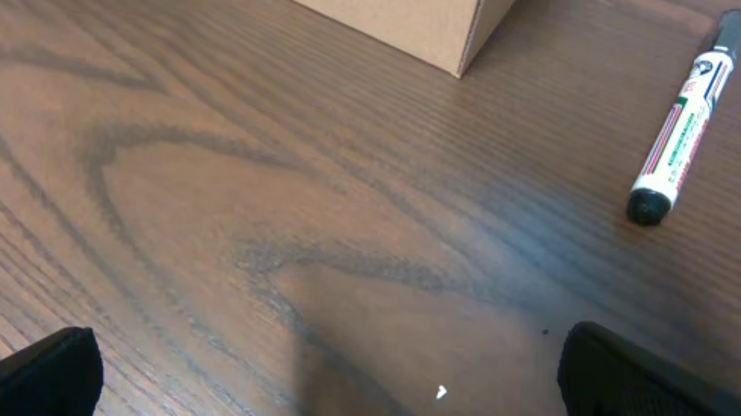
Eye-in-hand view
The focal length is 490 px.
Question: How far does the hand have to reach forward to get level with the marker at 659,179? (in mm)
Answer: 105 millimeters

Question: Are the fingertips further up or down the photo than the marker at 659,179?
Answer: down

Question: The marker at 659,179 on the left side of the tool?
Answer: nope

